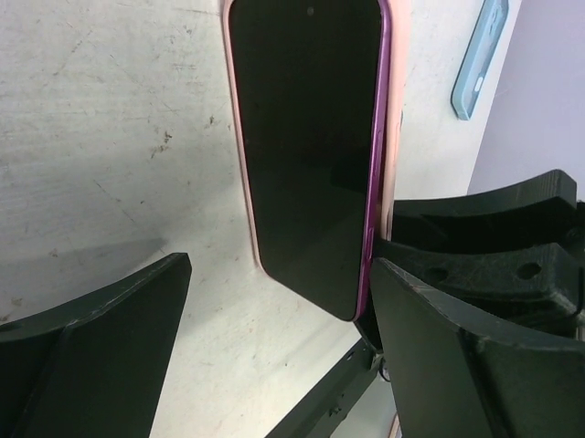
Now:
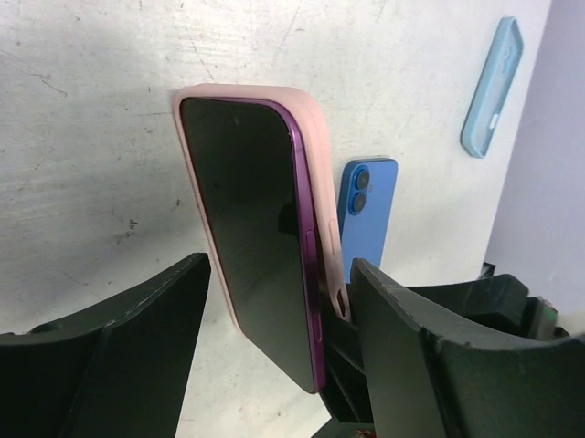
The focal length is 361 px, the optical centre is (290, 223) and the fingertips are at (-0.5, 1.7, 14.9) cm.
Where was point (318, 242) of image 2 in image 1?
[384, 148]
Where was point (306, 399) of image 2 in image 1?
[309, 351]
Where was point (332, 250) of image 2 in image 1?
[393, 161]
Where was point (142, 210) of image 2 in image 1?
[176, 122]
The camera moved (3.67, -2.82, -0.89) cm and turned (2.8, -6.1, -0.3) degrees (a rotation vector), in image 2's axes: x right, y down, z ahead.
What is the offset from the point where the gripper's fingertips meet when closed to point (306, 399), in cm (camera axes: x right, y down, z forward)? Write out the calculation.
In image 1: (309, 351)
Lens distortion: small
With the camera's turn undone = (309, 351) rotated by (-2.8, 6.1, 0.3) degrees = (348, 373)
Parallax in x = 348 - 306 = 42 px
Pixels from centre = 348 - 290 = 58 px
Depth = (focal length · move right - pixels from centre · move ahead) / parallax = (361 · 3.67 - 58 · (-0.89)) / 42 = (1324.87 - (-51.62)) / 42 = 1376.49 / 42 = 32.8 cm
Right of the camera ≈ 1.5 cm
Down from the camera ≈ 16.2 cm
Offset = (right, down, depth) - fingertips = (1.5, 16.2, 32.8) - (-0.5, 1.7, 14.9) = (2.0, 14.5, 17.9) cm
Would the fingertips close on that exact spot? no
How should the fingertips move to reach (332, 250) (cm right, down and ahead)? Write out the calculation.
In image 1: (393, 161)
Lens distortion: small
With the camera's turn undone = (393, 161) rotated by (-2.8, 6.1, 0.3) degrees = (435, 178)
Parallax in x = 435 - 332 = 103 px
Pixels from centre = 435 - 290 = 145 px
Depth = (focal length · move right - pixels from centre · move ahead) / parallax = (361 · 3.67 - 145 · (-0.89)) / 103 = (1324.87 - (-129.05)) / 103 = 1453.92 / 103 = 14.1 cm
Right of the camera = (x - centre x) · depth / focal length = (332 - 290) · 14.1 / 361 = 1.6 cm
Down from the camera = (y - centre y) · depth / focal length = (250 - 223) · 14.1 / 361 = 1.1 cm
Offset = (right, down, depth) - fingertips = (1.6, 1.1, 14.1) - (-0.5, 1.7, 14.9) = (2.1, -0.6, -0.8) cm
Would the fingertips close on that exact spot? maybe
